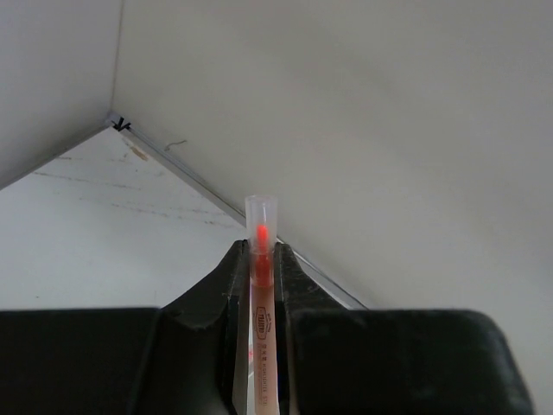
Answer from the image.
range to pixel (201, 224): 47.9 centimeters
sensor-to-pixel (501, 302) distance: 45.1 centimeters
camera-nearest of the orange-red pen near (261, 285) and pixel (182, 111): The orange-red pen near (261, 285)
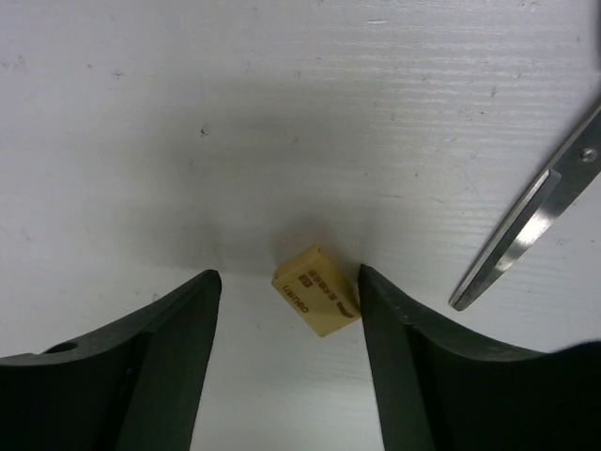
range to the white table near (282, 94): 12.5 centimeters
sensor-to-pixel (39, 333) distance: 19.4 centimeters
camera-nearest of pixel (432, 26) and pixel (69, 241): Pixel (432, 26)
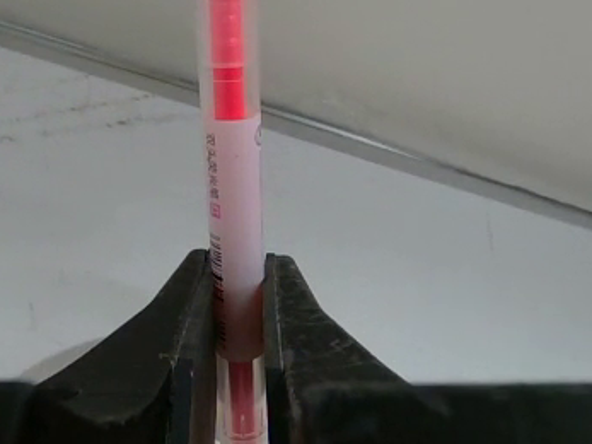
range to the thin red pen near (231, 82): 10.6 centimeters
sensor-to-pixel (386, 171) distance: 42.8 centimeters
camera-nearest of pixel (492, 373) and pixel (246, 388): Pixel (246, 388)
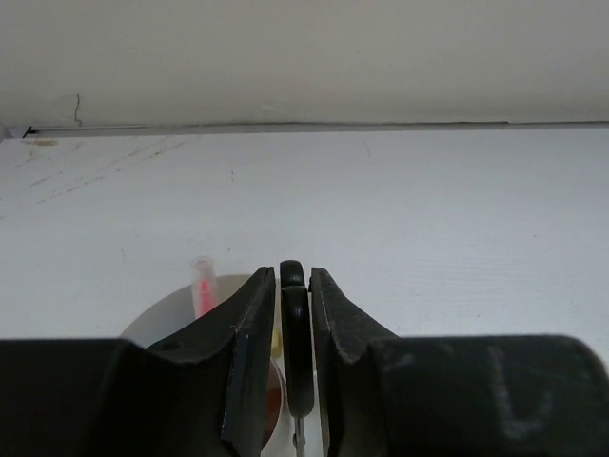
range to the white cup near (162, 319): 21.8 centimeters
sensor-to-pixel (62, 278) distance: 33.2 centimeters
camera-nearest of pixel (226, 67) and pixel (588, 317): Pixel (588, 317)
